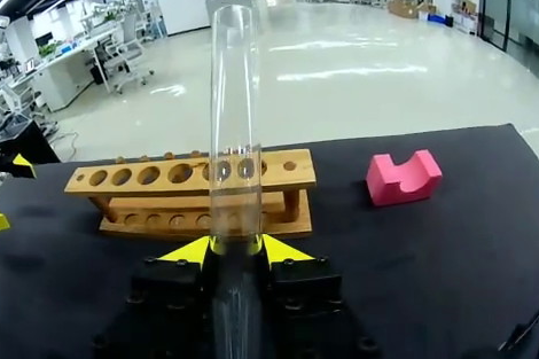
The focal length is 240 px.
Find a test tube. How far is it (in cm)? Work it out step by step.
Position in the image: (233, 170)
Opposite edges: (211, 206), (260, 206)
Size in the image = 260 − 211 = 49 px
True size ≈ 1.9 cm
Distance from the camera = focal length × true size / size in the image = 240 × 1.9 / 49 = 9.3 cm
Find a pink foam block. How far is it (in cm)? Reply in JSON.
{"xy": [393, 184], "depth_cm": 20.4}
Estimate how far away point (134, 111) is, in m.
2.281
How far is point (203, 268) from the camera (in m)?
0.079
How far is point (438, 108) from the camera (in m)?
1.652
